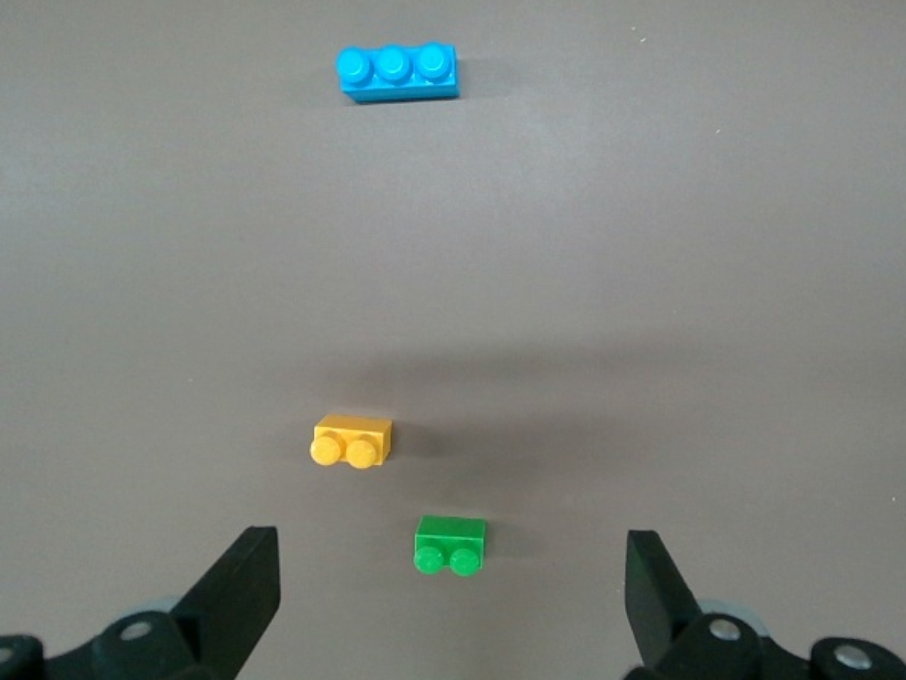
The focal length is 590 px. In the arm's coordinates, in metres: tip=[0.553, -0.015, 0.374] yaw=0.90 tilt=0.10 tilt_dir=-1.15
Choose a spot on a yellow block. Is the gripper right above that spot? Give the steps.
Yellow block: at (354, 439)
Spot straight below the gripper: (500, 317)
Offset right in the picture ≈ -0.128 m
Offset up in the picture ≈ -0.100 m
Picture right, in the arm's axes = (cos(yaw), sin(yaw)) = (cos(0.90), sin(0.90)) = (0.622, 0.783)
Picture up, in the arm's axes = (-sin(yaw), cos(yaw)) = (-0.783, 0.622)
Move = offset right · picture right + offset up · picture up = -0.128 · (0.622, 0.783) + (-0.100) · (-0.783, 0.622) = (-0.001, -0.162) m
Target = tip + move = (0.553, -0.015) + (-0.001, -0.162) = (0.552, -0.177) m
Distance to move = √((-0.001)² + (-0.162)²) = 0.162 m
Lined up (within 0.02 m)? 0.162 ≥ 0.02, so no
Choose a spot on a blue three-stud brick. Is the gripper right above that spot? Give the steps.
Blue three-stud brick: at (391, 73)
Spot straight below the gripper: (500, 317)
Offset right in the picture ≈ -0.081 m
Offset up in the picture ≈ 0.201 m
Picture right, in the arm's axes = (cos(yaw), sin(yaw)) = (cos(0.90), sin(0.90)) = (0.622, 0.783)
Picture up, in the arm's axes = (-sin(yaw), cos(yaw)) = (-0.783, 0.622)
Move = offset right · picture right + offset up · picture up = -0.081 · (0.622, 0.783) + 0.201 · (-0.783, 0.622) = (-0.208, 0.062) m
Target = tip + move = (0.553, -0.015) + (-0.208, 0.062) = (0.345, 0.047) m
Distance to move = √((-0.208)² + 0.062²) = 0.217 m
Lined up (within 0.02 m)? 0.217 ≥ 0.02, so no
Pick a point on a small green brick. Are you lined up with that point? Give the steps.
Small green brick: at (446, 542)
Spot straight below the gripper: (500, 317)
Offset right in the picture ≈ -0.051 m
Offset up in the picture ≈ -0.198 m
Picture right, in the arm's axes = (cos(yaw), sin(yaw)) = (cos(0.90), sin(0.90)) = (0.622, 0.783)
Picture up, in the arm's axes = (-sin(yaw), cos(yaw)) = (-0.783, 0.622)
Move = offset right · picture right + offset up · picture up = -0.051 · (0.622, 0.783) + (-0.198) · (-0.783, 0.622) = (0.123, -0.163) m
Target = tip + move = (0.553, -0.015) + (0.123, -0.163) = (0.676, -0.178) m
Distance to move = √(0.123² + (-0.163)²) = 0.204 m
Lined up (within 0.02 m)? 0.204 ≥ 0.02, so no
